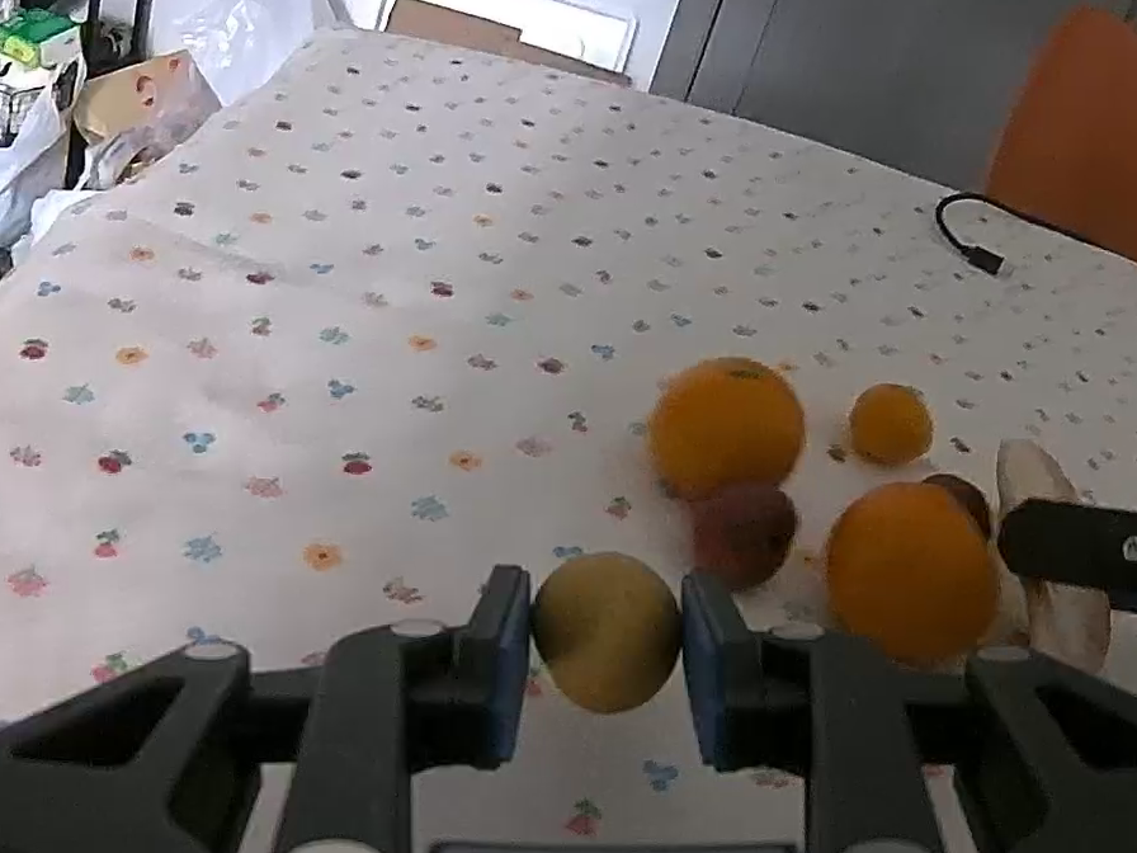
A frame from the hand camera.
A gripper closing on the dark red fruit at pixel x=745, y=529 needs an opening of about 25mm.
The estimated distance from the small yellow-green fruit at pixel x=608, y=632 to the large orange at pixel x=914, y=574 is 92mm.
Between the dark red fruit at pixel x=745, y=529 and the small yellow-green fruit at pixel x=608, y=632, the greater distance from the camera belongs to the dark red fruit.
